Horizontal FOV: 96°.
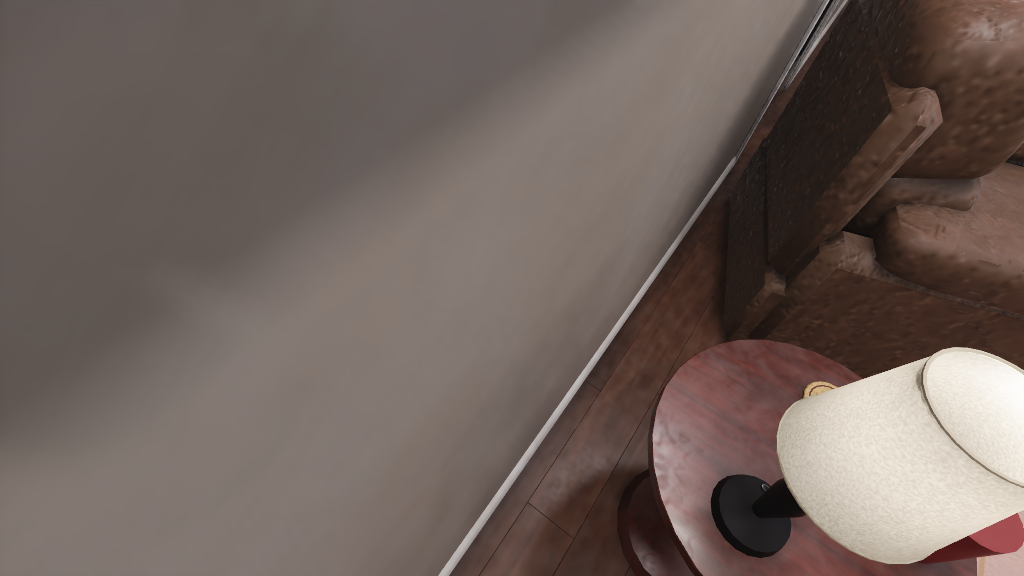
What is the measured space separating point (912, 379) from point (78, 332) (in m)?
0.550

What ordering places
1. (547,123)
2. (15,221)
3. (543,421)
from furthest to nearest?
(543,421), (547,123), (15,221)

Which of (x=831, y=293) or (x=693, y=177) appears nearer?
(x=693, y=177)

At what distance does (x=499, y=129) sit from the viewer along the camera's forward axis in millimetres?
230

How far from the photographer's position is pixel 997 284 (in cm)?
105.4

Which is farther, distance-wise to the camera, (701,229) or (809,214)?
(701,229)

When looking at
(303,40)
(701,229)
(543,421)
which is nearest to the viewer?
(303,40)

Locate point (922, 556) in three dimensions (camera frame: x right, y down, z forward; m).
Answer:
(0.411, 0.269, 0.465)

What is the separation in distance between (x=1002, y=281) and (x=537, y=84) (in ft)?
4.472

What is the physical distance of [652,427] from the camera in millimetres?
804

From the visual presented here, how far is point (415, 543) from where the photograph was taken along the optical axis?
624 millimetres

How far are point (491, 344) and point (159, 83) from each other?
34.0 cm

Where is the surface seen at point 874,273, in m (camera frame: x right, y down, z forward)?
(0.917, -0.037, 1.174)

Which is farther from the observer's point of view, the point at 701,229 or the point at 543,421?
the point at 701,229

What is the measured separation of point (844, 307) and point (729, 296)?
1.298ft

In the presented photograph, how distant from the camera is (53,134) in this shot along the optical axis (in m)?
0.090

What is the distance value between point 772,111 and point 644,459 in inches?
82.75

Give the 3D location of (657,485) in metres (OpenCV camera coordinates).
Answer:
(0.234, 0.318, 0.747)

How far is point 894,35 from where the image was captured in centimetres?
105.5

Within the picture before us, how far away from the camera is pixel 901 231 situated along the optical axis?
43.26 inches

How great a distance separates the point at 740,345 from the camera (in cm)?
91.4

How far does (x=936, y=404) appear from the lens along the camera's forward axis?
498 mm

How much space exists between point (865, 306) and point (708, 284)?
0.543 m
